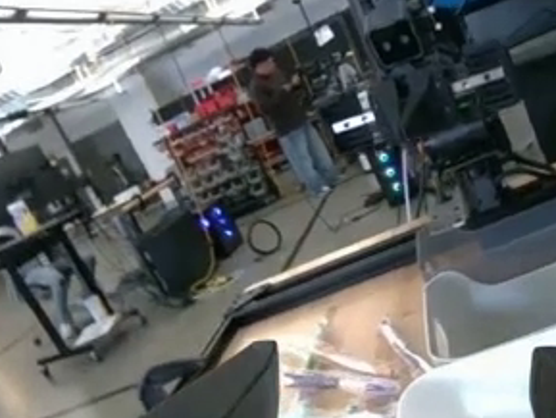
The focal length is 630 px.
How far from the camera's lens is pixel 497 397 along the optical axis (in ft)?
1.019

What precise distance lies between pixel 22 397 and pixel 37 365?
365 millimetres

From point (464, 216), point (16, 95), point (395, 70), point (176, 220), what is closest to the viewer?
point (395, 70)

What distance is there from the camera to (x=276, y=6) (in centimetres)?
480.4

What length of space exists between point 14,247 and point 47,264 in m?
0.200

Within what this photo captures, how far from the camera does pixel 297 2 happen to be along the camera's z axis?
4.817 metres

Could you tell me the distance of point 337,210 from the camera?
144.04 inches

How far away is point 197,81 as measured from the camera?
495.3cm

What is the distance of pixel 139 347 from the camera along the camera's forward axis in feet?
10.466

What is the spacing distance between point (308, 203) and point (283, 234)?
423 millimetres

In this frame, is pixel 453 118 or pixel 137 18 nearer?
pixel 453 118

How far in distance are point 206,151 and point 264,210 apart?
2.220 ft

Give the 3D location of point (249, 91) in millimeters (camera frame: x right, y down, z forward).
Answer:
(-199, -869, 4802)

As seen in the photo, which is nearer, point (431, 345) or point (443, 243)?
point (431, 345)

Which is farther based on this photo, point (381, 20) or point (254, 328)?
point (254, 328)

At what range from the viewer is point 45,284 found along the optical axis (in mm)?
3809

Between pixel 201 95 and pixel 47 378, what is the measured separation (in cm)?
239.4

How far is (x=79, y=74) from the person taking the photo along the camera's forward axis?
15.849 ft

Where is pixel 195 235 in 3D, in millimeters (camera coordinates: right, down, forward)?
(-489, 169, 3864)

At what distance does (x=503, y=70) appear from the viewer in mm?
529

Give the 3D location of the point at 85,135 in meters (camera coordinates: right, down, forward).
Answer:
(-1.405, -0.530, 4.860)

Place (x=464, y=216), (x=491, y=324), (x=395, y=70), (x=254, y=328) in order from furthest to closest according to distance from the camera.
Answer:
(x=254, y=328), (x=464, y=216), (x=395, y=70), (x=491, y=324)

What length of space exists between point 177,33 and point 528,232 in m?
4.677
